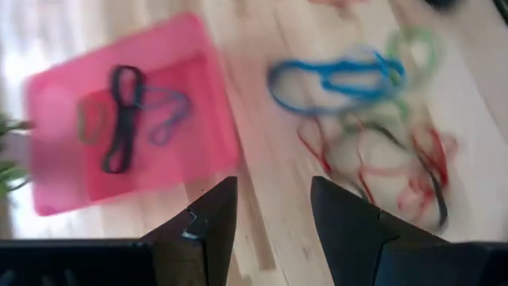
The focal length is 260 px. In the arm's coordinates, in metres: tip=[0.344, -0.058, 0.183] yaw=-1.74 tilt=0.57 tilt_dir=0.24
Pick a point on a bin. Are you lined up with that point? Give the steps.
Bin: at (55, 183)
Spot straight below the gripper: (308, 190)
Gap right in the picture ≈ -0.318 m
Gap up in the picture ≈ 0.011 m
Picture right, in the arm's axes = (cos(yaw), sin(yaw)) = (cos(-1.74), sin(-1.74)) = (-0.168, -0.986)
Picture up, in the arm's axes = (-sin(yaw), cos(yaw)) = (0.986, -0.168)
Move = gap right × picture right + gap up × picture up = -0.318 × (-0.168, -0.986) + 0.011 × (0.986, -0.168) = (0.064, 0.312) m
New position = tip + move = (0.344, -0.058) + (0.064, 0.312) = (0.408, 0.254) m
Length of the move = √(0.064² + 0.312²) = 0.318 m
Lined up (within 0.02 m)? 0.318 ≥ 0.02, so no
